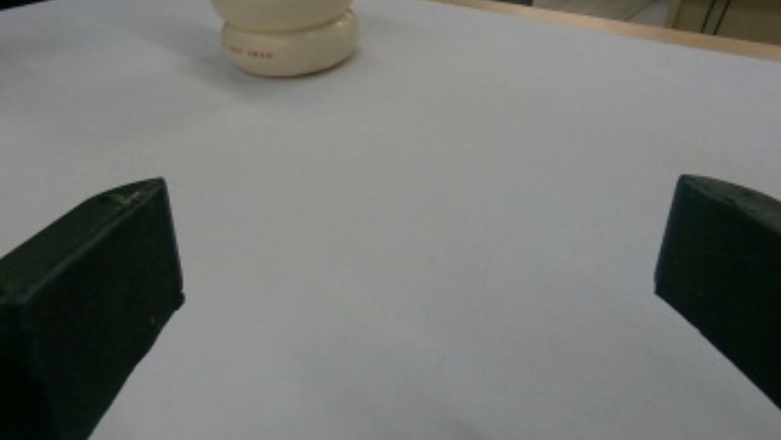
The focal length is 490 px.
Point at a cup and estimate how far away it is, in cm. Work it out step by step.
Position in the image: (280, 3)
Opposite edges: (215, 6), (351, 6)
Apparent span = 351 − 215 = 136 px
Real span ≈ 9.1 cm
Distance = focal length × real span ÷ apparent span = 490 × 9.1 ÷ 136 = 32.8 cm
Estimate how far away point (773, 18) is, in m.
1.216
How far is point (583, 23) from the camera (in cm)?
47.3
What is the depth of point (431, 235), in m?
0.207
